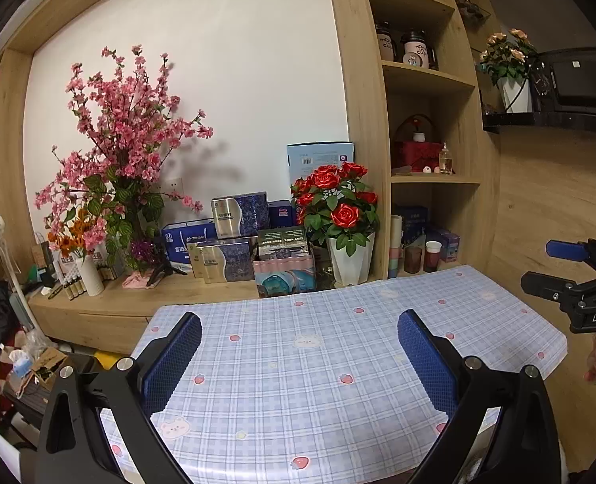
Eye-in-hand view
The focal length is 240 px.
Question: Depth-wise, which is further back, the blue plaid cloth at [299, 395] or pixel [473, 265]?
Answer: pixel [473, 265]

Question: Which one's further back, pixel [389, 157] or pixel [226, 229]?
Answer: pixel [226, 229]

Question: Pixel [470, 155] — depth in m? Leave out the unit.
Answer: 0.730

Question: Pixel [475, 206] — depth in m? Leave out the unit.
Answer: 0.768

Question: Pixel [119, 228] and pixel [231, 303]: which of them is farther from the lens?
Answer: pixel [119, 228]

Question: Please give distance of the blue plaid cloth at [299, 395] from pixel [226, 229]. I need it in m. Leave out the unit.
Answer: 0.674

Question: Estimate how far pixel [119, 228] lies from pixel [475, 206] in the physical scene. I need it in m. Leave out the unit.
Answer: 1.492

